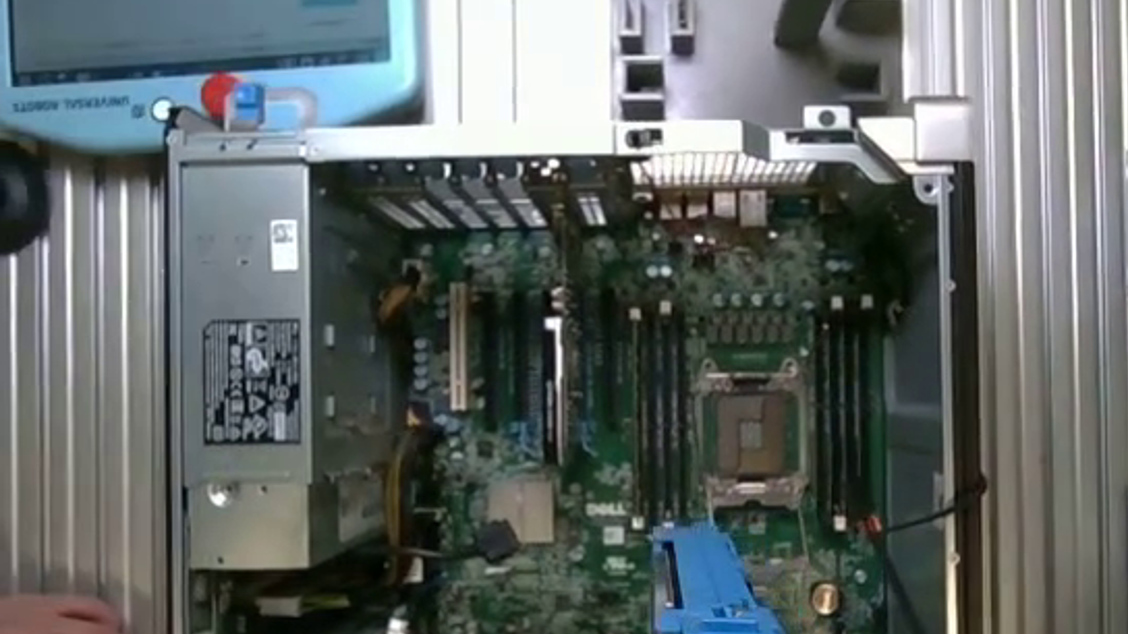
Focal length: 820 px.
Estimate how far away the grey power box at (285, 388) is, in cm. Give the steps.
Physical size ≈ 20.7 cm
Endpoints: (279, 167), (290, 568)
Apparent size = √((290 - 279)² + (568 - 167)²) = 401 px
Depth = focal length × physical size / apparent size = 820 × 20.7 / 401 = 42.3 cm
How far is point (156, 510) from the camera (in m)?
0.590
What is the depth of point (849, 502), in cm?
55.8
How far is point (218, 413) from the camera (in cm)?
41.6
